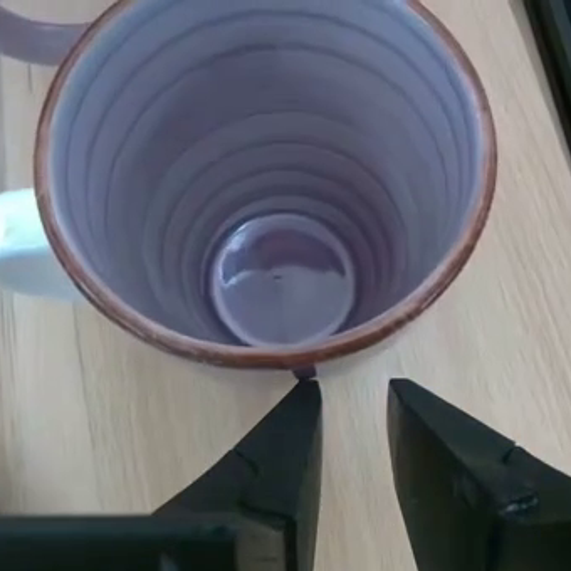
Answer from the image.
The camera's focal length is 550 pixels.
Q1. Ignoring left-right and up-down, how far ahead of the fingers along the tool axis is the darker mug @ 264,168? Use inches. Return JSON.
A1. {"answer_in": 2.1}

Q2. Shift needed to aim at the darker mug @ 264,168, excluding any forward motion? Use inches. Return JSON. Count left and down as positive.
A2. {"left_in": 0.8, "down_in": -1.5}

